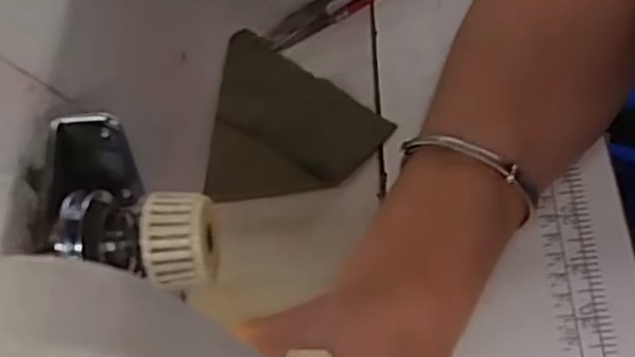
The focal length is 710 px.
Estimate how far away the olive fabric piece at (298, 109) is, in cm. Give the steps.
Edges: (213, 126), (395, 125)
Real size: about 9.6 cm
Size in pixels = sqrt((395 - 213)^2 + (126 - 125)^2) = 182 px
Distance from the camera = focal length * real size / size in pixels = 710 * 9.6 / 182 = 37.5 cm
